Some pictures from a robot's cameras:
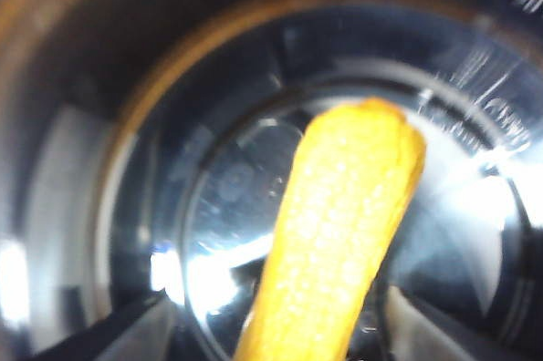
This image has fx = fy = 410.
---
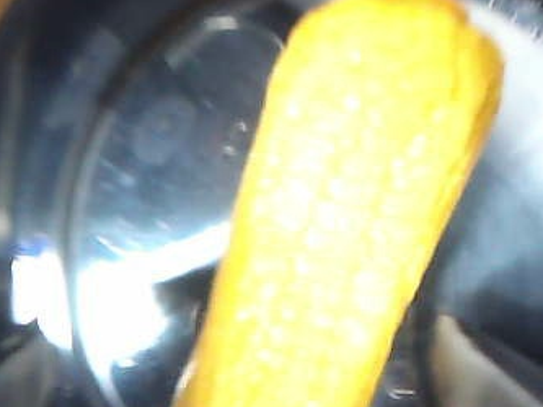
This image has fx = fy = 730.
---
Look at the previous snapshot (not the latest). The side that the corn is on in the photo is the right.
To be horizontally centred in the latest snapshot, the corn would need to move left.
